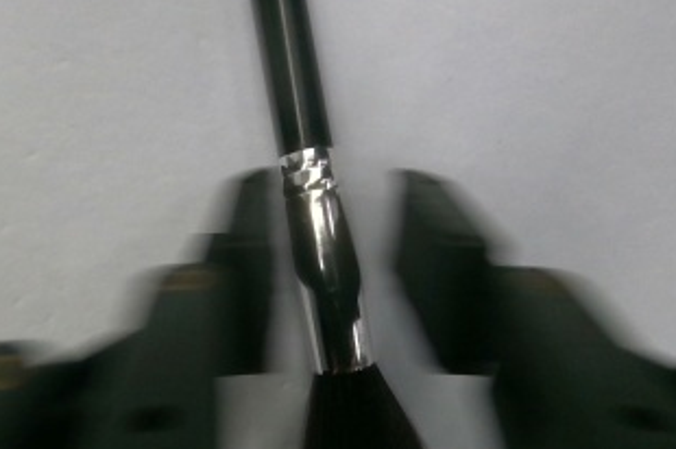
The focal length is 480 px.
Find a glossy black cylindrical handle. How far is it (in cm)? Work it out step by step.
Pixel: (291, 73)
Edge pixels: (268, 74), (317, 65)
Size in the image = sqrt((317 - 268)**2 + (74 - 65)**2) = 50 px
Physical size ~ 1.1 cm
Distance from the camera = focal length * physical size / size in the image = 480 * 1.1 / 50 = 10.6 cm
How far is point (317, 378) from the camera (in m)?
0.092
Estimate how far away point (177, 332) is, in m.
0.065
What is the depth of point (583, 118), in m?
0.109
